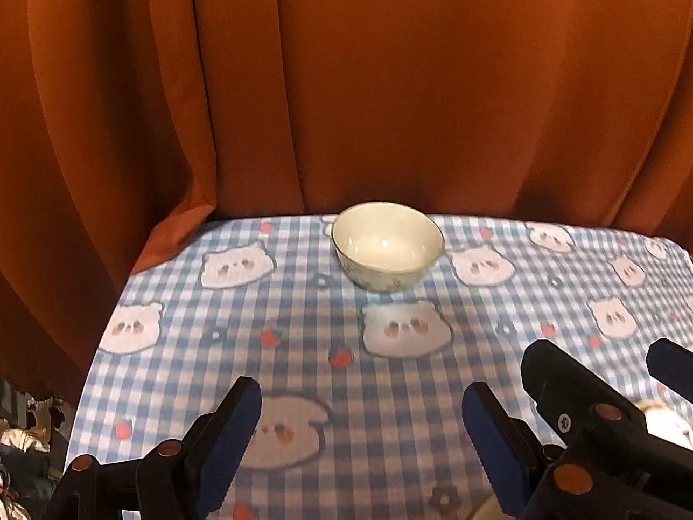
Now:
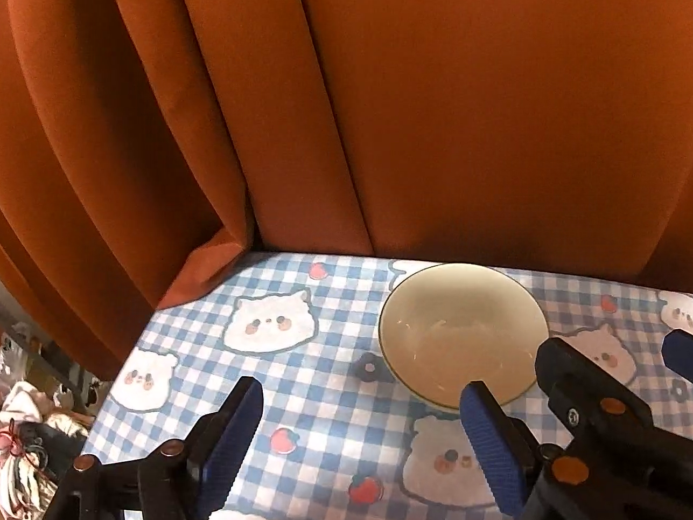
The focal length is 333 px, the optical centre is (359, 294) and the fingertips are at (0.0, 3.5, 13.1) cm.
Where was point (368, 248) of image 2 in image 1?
[302, 209]
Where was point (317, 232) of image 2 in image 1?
[264, 197]
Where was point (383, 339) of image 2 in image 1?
[335, 250]
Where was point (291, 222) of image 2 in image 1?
[245, 189]
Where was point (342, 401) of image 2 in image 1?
[306, 304]
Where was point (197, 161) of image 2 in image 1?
[189, 138]
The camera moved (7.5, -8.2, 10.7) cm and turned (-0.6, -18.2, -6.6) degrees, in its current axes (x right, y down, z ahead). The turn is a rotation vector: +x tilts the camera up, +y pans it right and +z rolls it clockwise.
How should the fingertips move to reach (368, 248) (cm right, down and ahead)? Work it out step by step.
Match in image 1: (302, 209)
Lens distortion: small
Without the rotation = (302, 209) rotated by (0.6, 18.2, 6.6) degrees = (419, 205)
Parallax in x = 419 - 368 = 51 px
Pixels from centre = 419 - 359 = 60 px
Depth = (focal length * move right - pixels from centre * move ahead) / parallax = (333 * 7.5 - 60 * 10.7) / 51 = (2497.5 - 642) / 51 = 1855.5 / 51 = 36.4 cm
Right of the camera = (x - centre x) * depth / focal length = (368 - 359) * 36.4 / 333 = 1.0 cm
Down from the camera = (y - centre y) * depth / focal length = (248 - 294) * 36.4 / 333 = -5.0 cm
Offset = (right, down, depth) - fingertips = (1.0, -5.0, 36.4) - (0.0, 3.5, 13.1) = (1.0, -8.5, 23.3) cm
Would closing now pinch that exact spot? no
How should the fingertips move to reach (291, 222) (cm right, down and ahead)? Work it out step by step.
Match in image 1: (245, 189)
Lens distortion: too large to triangulate
Depth by eye: about 34.9 cm
Right of the camera: about -7.4 cm
Down from the camera: about -7.8 cm
Offset = (right, down, depth) - fingertips = (-7.4, -7.8, 34.9) - (0.0, 3.5, 13.1) = (-7.4, -11.3, 21.8) cm
Would closing now pinch that exact spot? no
